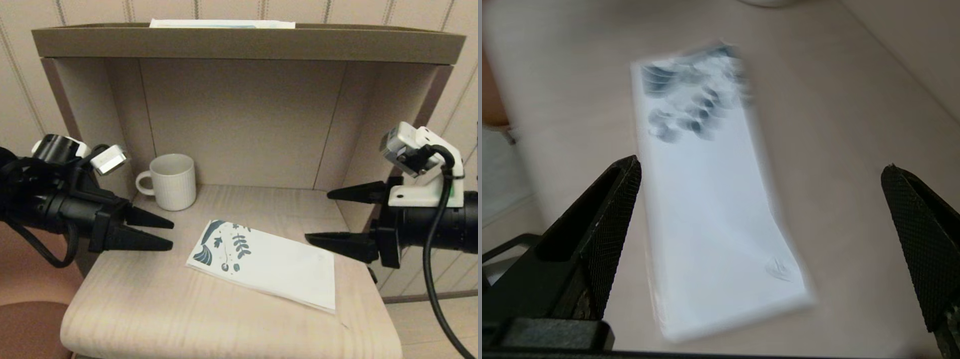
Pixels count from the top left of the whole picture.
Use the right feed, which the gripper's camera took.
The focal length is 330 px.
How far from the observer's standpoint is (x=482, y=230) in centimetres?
106.3

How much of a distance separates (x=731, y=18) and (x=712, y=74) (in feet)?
0.284

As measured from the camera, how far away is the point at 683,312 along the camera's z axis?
22.9 cm

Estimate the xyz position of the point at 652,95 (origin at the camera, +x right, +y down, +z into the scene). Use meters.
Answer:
(-0.067, -0.082, 0.322)

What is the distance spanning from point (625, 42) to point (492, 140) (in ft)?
3.596

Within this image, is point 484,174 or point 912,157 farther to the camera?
point 484,174

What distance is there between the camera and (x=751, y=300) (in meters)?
0.233

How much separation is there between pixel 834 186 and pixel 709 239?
117mm

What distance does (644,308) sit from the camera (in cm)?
23.1

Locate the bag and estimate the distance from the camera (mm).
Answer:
(708, 199), 272 mm

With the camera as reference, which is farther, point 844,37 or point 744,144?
point 844,37

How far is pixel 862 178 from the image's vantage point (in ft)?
0.922

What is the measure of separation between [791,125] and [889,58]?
0.140 m

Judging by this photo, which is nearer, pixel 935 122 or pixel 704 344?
pixel 704 344

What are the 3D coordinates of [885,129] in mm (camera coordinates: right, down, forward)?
(156, -47, 303)

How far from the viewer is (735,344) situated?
0.719ft

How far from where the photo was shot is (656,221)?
0.262m

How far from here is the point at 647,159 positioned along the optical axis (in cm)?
29.0
